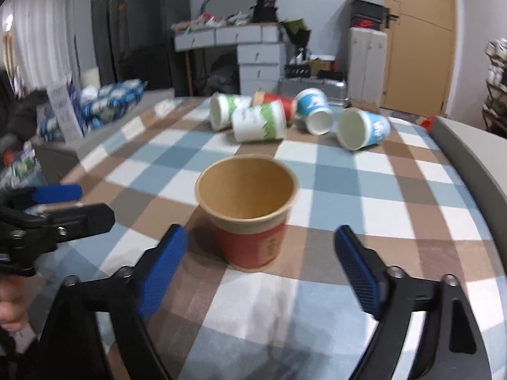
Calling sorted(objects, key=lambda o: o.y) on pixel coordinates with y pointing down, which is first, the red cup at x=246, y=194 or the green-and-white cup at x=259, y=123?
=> the green-and-white cup
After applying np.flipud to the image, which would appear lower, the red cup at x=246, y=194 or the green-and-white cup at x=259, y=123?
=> the green-and-white cup
